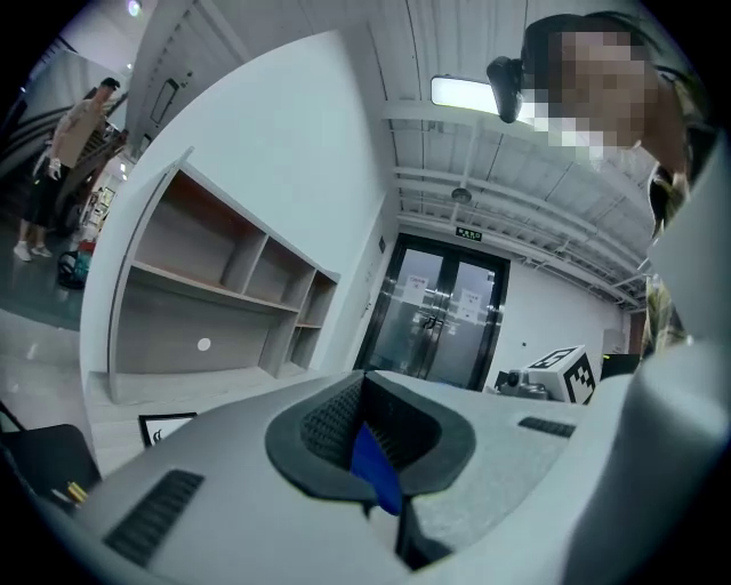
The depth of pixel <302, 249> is 2.8 ft.
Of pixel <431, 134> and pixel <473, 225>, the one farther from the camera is pixel <473, 225>.
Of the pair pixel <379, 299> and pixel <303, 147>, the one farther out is pixel <379, 299>.
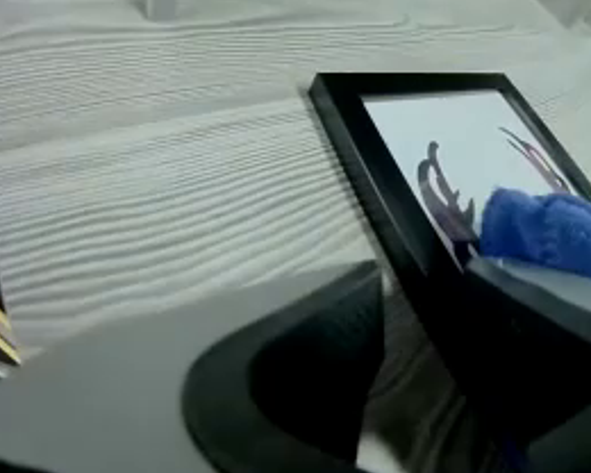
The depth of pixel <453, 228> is 0.4 ft.
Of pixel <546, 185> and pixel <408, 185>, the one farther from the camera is pixel <546, 185>.
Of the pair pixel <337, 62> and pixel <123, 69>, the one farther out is pixel <337, 62>.
